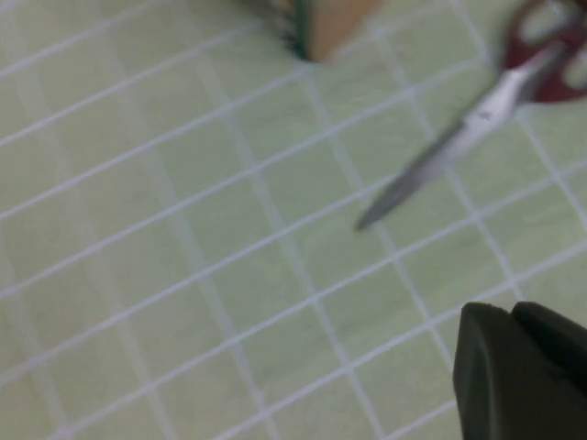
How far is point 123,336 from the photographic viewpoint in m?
0.295

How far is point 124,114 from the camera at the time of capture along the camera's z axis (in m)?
0.317

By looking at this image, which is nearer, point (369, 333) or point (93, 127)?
point (369, 333)

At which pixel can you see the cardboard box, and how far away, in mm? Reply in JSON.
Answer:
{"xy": [326, 22], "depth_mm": 277}

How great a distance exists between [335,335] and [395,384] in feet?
0.128

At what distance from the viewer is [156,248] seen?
0.991 feet

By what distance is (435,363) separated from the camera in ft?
0.934

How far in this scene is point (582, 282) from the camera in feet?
0.940

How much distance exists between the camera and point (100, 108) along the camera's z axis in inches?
12.52

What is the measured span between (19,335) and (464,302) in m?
0.235

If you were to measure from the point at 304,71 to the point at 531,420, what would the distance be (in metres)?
0.272

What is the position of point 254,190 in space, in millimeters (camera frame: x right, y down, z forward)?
(-19, -21, 305)

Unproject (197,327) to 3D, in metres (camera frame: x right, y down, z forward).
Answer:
(-0.049, 0.053, 0.294)

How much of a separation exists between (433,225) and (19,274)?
0.225 m

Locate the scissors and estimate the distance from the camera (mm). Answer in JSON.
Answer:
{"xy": [477, 120], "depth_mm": 303}

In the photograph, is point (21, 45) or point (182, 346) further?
point (21, 45)

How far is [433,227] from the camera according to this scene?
296mm

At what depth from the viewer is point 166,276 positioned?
299 millimetres

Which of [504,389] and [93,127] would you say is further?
[93,127]
